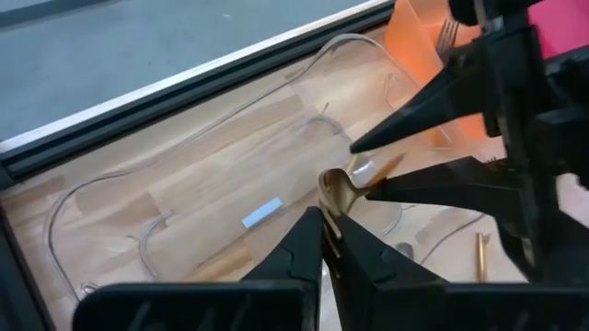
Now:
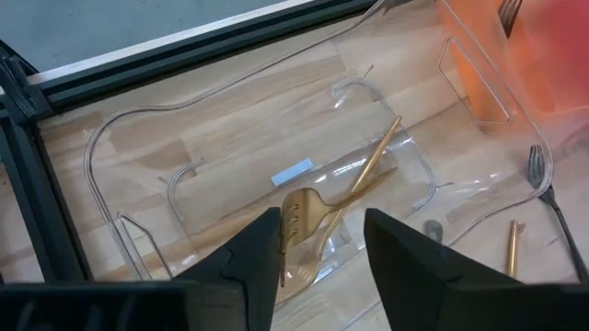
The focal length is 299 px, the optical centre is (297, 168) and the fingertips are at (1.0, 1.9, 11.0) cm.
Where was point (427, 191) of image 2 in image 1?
[394, 215]
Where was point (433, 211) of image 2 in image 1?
[403, 234]
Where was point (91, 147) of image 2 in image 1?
[55, 213]
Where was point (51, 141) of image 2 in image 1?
[13, 209]
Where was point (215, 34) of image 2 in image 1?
[179, 87]
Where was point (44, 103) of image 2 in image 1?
[4, 175]
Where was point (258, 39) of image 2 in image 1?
[219, 88]
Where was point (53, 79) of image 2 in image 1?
[14, 149]
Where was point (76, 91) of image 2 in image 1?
[37, 158]
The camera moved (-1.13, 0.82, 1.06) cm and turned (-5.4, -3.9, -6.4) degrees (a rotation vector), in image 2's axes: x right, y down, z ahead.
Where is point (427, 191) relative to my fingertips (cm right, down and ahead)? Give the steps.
Same point in image 1: (394, 215)
Lens distortion: small
Without the rotation = (394, 215) rotated by (5.4, 3.9, 6.4) degrees = (411, 199)
Disparity in x = 411 − 427 = -16 px
Pixels from centre = 411 − 297 = 114 px
Depth = (focal length × move right − pixels from centre × move ahead) / disparity = (299 × (-1.13) − 114 × 1.06) / (-16) = (-337.87 − 120.84) / (-16) = -458.71 / (-16) = 28.7 cm
Right of the camera ≈ 12.6 cm
Down from the camera ≈ 2.3 cm
Offset = (right, down, depth) − fingertips = (12.6, 2.3, 28.7) − (1.0, 1.9, 11.0) = (11.6, 0.4, 17.7) cm
Between the fingers? no
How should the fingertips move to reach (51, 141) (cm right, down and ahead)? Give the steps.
Same point in image 1: (13, 209)
Lens distortion: small
Without the rotation = (13, 209) rotated by (5.4, 3.9, 6.4) degrees = (49, 150)
Disparity in y = 150 − 141 = 9 px, too small to triangulate
Depth by eye ≈ 24.7 cm
Right of the camera ≈ -20.6 cm
Down from the camera ≈ -2.3 cm
Offset = (right, down, depth) − fingertips = (-20.6, -2.3, 24.7) − (1.0, 1.9, 11.0) = (-21.6, -4.2, 13.7) cm
Between the fingers? no
